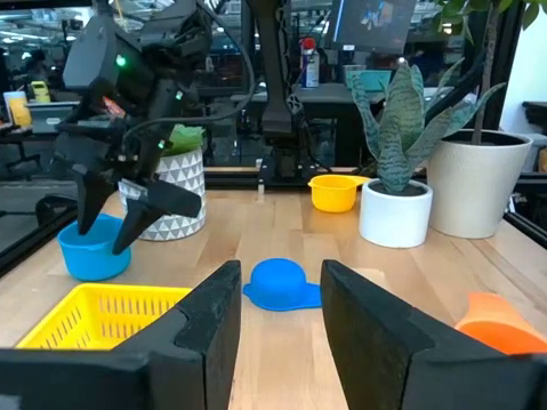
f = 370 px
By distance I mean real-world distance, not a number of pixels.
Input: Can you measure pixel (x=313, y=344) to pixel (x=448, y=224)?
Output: Best guess: 32.8 centimeters.
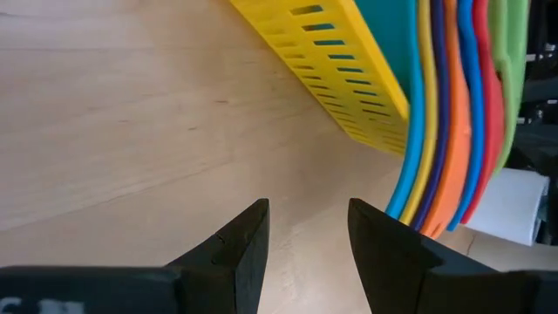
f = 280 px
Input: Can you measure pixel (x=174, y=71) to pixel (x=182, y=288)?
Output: Best guess: 8.7 centimeters.
